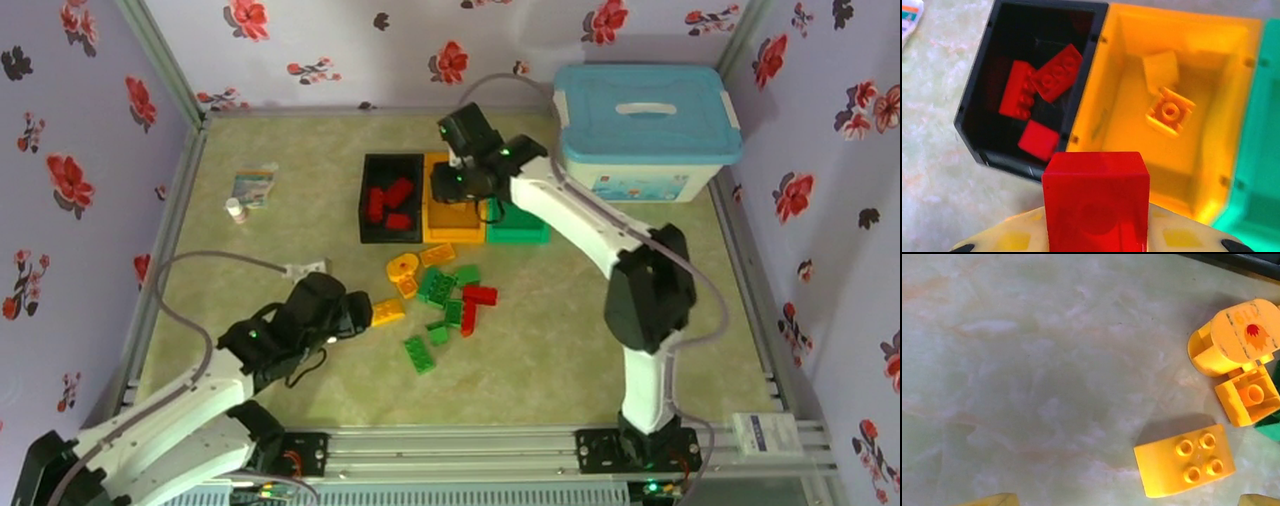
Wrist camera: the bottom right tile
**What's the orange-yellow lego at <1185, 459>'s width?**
3.2 centimeters.

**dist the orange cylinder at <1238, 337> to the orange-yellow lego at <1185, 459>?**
8.6 centimeters.

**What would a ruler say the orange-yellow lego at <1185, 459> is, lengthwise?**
5.7 centimeters.

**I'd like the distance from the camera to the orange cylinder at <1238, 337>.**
19.1 centimeters.

